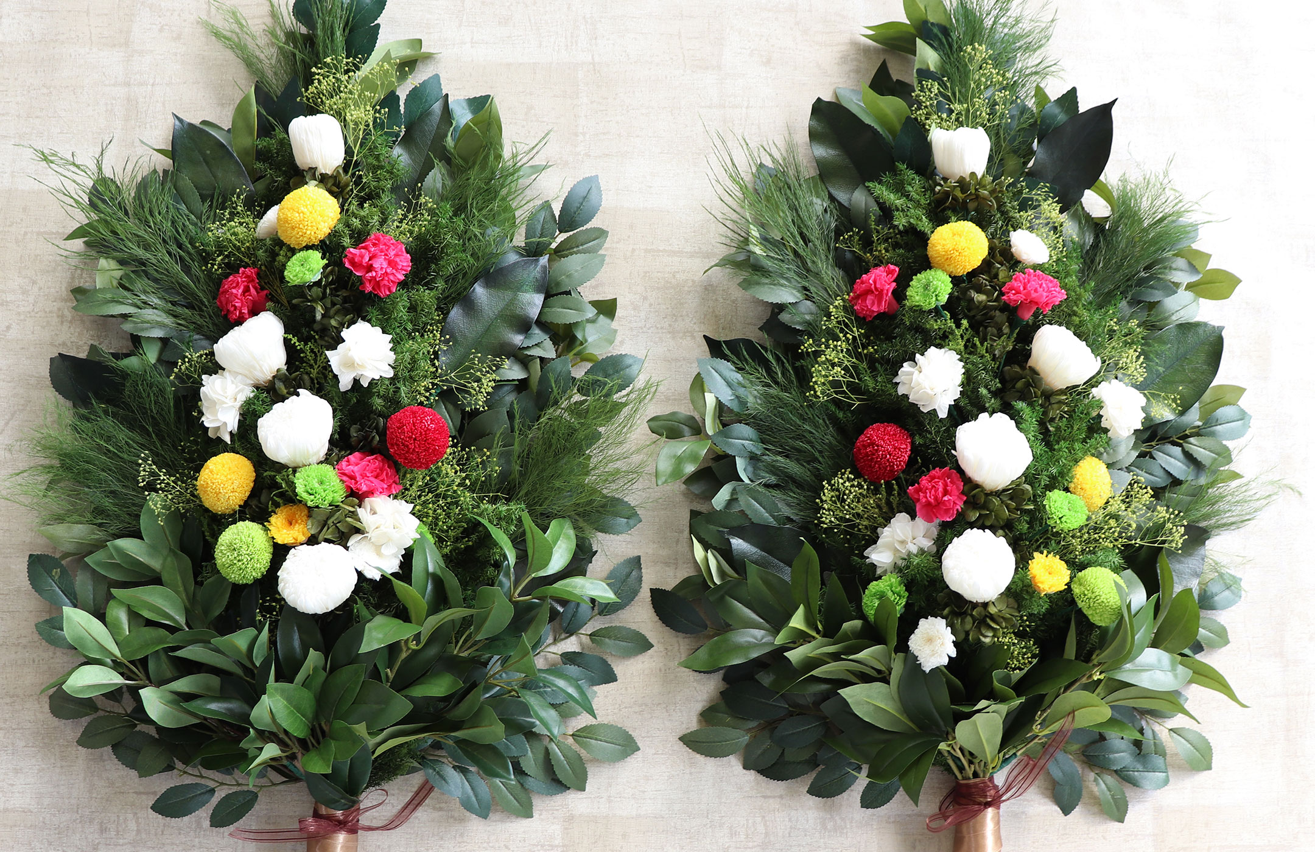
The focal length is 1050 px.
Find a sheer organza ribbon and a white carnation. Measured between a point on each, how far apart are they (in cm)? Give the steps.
Sheer organza ribbon: pixel (334, 821), depth: about 80.0 cm
White carnation: pixel (383, 535), depth: about 74.4 cm
Gap in the image plane: about 22.9 cm
Depth gap = 80.0 - 74.4 = 5.6 cm
Distance = sqrt(gap in the image plane^2 + depth gap^2) = sqrt(22.9^2 + 5.6^2) = 23.6 cm
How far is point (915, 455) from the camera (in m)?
0.807
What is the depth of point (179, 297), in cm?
81.8
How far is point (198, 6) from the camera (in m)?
0.903
